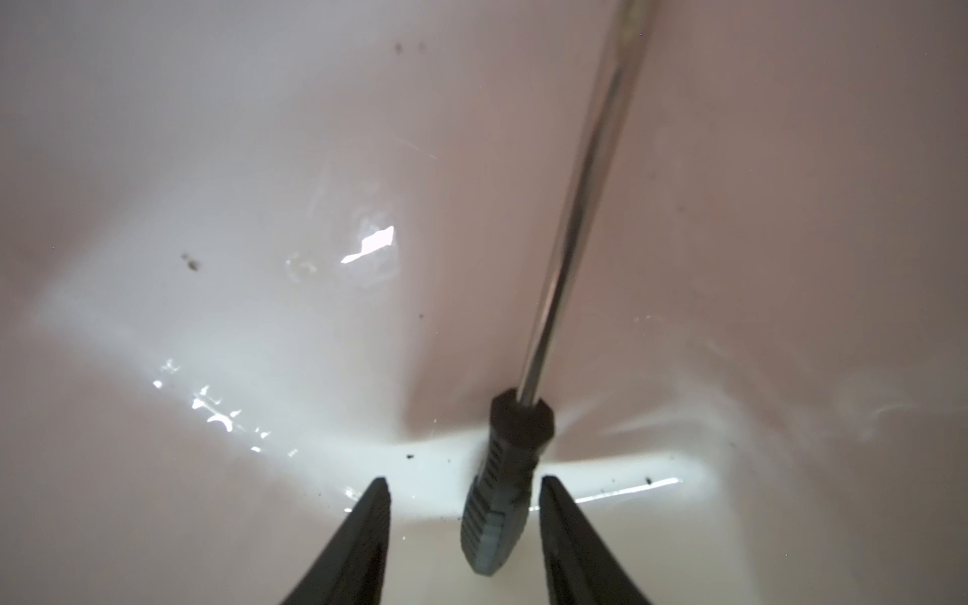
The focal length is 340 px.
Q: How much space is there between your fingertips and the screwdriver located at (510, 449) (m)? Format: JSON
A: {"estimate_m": 0.017}
